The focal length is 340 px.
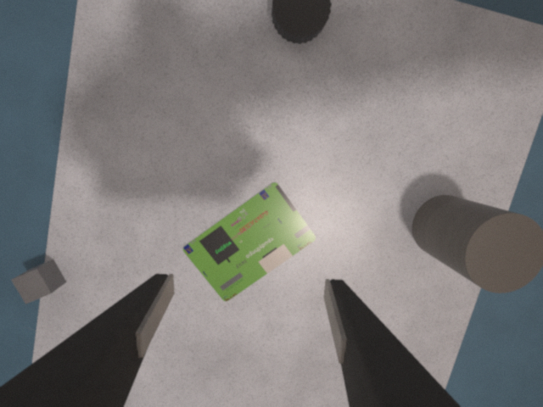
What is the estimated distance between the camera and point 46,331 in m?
0.259

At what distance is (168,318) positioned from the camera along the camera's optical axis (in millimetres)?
262

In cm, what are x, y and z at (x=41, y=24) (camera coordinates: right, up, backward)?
(-15.1, 11.8, -22.3)

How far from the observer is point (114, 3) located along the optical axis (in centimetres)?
22.1

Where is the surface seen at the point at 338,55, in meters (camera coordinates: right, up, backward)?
(0.046, 0.102, -0.233)

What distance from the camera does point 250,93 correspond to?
0.771 feet

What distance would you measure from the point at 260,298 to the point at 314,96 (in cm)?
15.5

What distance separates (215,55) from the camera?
9.04 inches

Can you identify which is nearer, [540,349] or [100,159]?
[100,159]

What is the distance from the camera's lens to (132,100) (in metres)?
0.232

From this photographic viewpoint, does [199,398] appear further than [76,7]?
Yes

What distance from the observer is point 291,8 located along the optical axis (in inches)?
8.36

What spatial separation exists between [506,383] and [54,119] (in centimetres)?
41.0

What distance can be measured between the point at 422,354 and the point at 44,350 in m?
0.298

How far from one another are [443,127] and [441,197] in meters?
0.051

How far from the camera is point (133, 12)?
22.3 cm
